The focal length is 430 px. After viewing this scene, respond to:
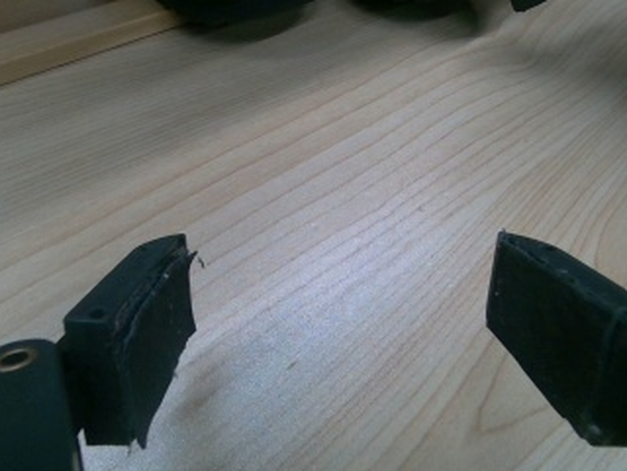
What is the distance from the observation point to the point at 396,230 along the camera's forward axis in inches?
6.40

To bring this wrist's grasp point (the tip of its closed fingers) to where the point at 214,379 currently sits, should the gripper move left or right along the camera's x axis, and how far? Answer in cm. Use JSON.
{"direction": "left", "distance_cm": 3.4}

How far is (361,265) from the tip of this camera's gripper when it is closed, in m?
0.04

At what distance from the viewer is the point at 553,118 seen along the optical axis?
0.21 meters

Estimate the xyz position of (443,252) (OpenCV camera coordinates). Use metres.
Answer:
(0.048, 0.006, 0.160)

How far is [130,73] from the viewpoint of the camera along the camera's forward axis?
0.19 meters

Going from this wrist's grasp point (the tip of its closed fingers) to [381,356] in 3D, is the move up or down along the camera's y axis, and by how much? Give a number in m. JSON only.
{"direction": "down", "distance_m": 0.031}

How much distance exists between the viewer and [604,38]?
0.841 ft

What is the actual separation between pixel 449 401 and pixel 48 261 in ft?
0.45

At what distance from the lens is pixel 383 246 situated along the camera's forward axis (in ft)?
0.52

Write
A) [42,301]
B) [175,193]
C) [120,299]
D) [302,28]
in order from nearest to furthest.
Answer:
[120,299], [42,301], [175,193], [302,28]

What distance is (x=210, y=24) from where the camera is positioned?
207 mm

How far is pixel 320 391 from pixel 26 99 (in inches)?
6.59

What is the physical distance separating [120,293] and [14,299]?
0.289ft

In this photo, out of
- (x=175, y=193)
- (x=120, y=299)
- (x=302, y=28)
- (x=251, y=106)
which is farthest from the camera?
(x=302, y=28)

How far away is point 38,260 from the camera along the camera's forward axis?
0.449 ft

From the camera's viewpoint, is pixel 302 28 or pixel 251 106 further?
pixel 302 28

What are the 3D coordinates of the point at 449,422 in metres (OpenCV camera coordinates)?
(0.040, 0.056, 0.128)

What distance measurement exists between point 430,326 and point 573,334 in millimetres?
71

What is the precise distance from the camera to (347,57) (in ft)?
0.71

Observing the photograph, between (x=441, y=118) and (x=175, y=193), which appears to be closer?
(x=175, y=193)

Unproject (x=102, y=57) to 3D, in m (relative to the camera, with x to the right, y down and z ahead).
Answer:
(-0.098, -0.082, 0.192)

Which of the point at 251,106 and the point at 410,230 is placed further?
the point at 251,106

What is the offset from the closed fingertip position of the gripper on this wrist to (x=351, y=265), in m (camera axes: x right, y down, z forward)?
(0.009, 0.003, 0.038)

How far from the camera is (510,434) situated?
0.13 m

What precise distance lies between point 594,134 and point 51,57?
9.94 inches
